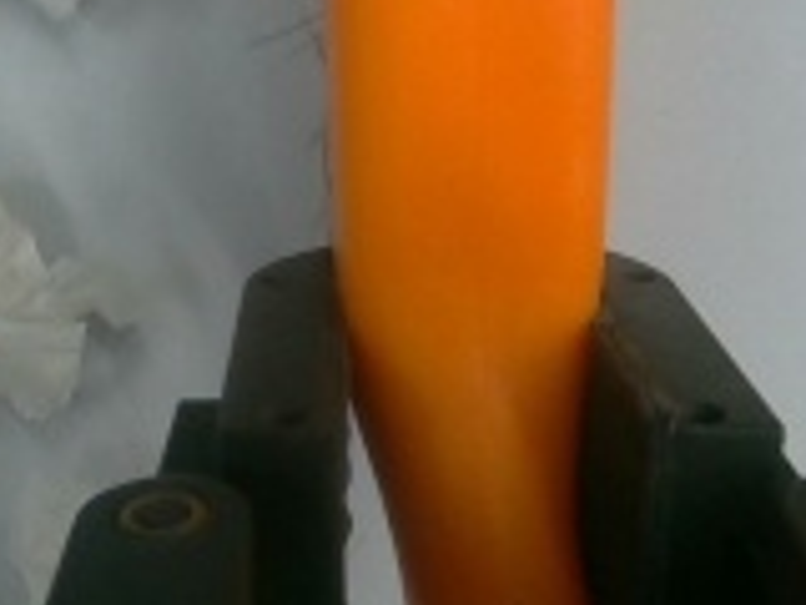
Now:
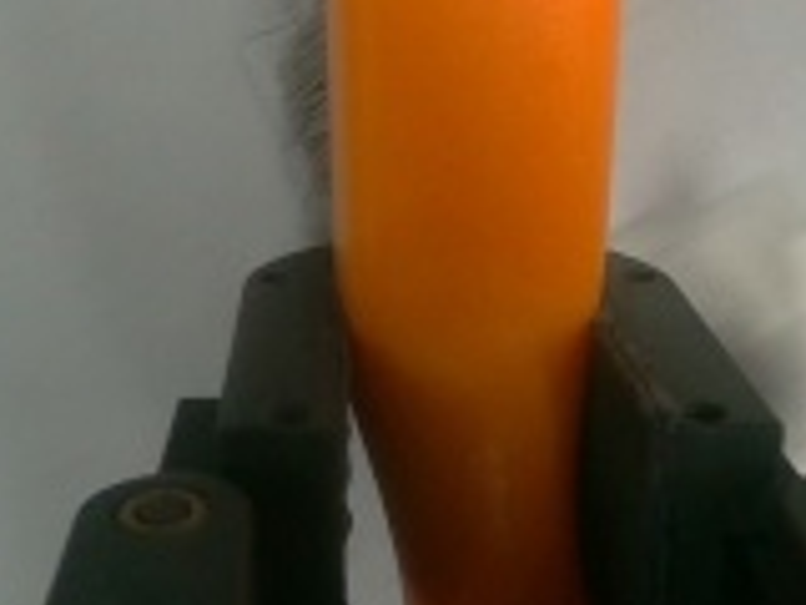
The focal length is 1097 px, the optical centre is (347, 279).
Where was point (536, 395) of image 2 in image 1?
moved
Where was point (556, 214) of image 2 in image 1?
moved
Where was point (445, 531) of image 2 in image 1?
moved
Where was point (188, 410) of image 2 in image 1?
on the gripper
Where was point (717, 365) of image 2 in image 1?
on the gripper
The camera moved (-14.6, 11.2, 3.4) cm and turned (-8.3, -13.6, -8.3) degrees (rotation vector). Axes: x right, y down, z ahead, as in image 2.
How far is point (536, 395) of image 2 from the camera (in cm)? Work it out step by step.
In image 1: it moved, so can't triangulate
Depth by eye ≈ 9.1 cm
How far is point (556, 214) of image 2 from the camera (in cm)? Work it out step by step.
In image 1: it moved, so can't triangulate
Depth by eye ≈ 8.8 cm
